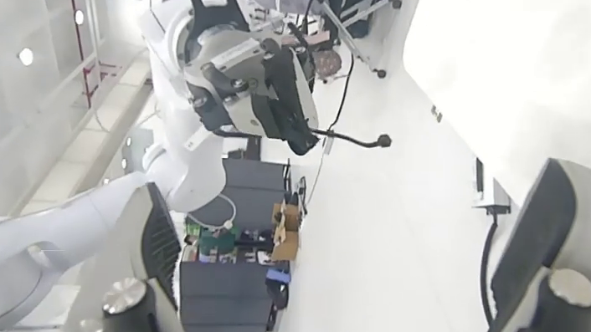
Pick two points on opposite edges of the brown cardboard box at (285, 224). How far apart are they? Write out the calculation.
Actual size ~ 70.1 cm
Opposite edges: (284, 260), (287, 204)
Size in pixels = sqrt((287 - 284)**2 + (260 - 204)**2) = 56 px
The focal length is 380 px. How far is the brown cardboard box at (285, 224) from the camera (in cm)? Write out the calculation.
Depth = focal length * actual size / size in pixels = 380 * 70.1 / 56 = 475.7 cm
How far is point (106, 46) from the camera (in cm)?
652.7
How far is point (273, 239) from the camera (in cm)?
472.8
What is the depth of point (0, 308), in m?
0.45
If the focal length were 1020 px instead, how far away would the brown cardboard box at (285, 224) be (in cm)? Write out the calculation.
Depth = focal length * actual size / size in pixels = 1020 * 70.1 / 56 = 1276.8 cm
